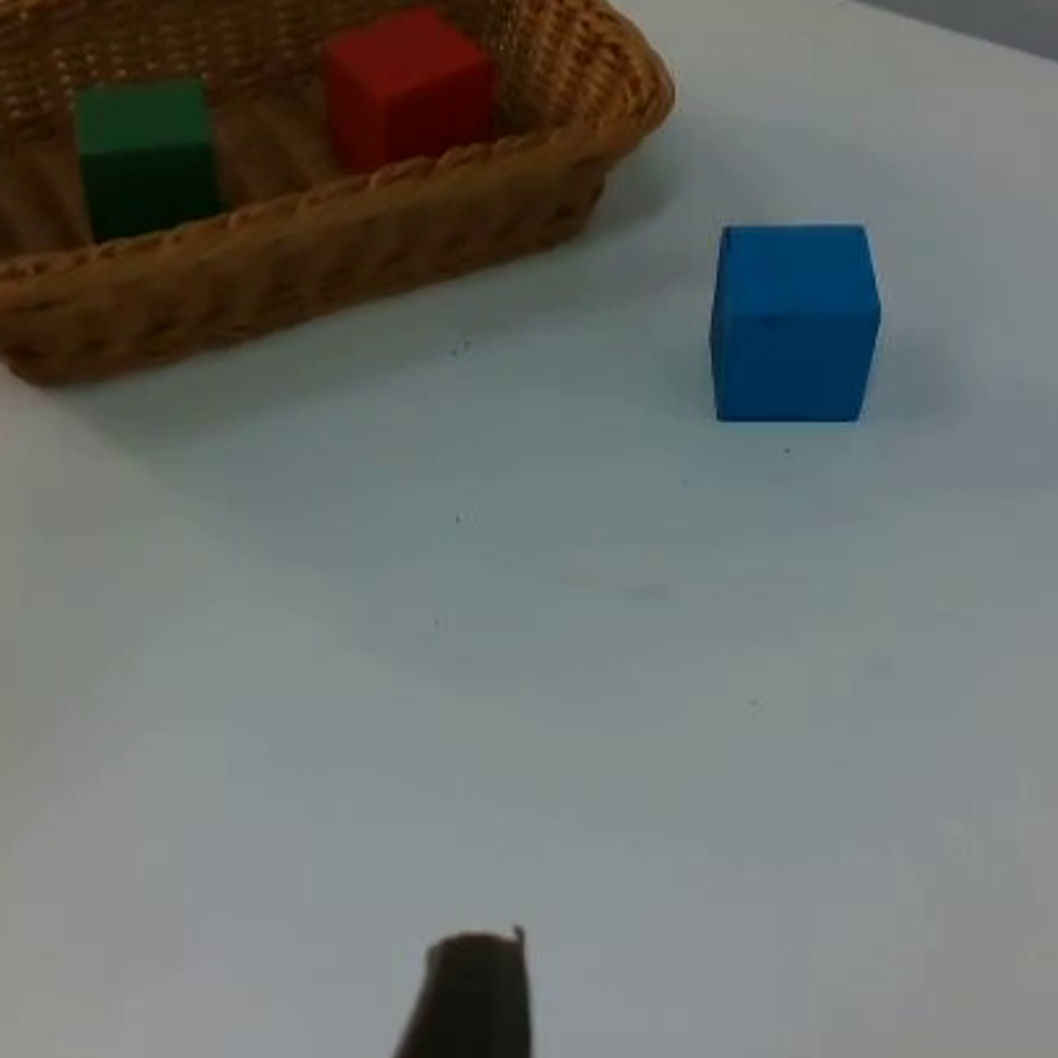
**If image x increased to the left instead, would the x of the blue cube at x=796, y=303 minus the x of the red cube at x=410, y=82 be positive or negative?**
negative

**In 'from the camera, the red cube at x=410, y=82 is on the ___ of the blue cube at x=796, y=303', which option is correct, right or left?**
left

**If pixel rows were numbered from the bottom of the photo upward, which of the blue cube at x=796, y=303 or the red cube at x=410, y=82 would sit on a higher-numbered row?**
the red cube

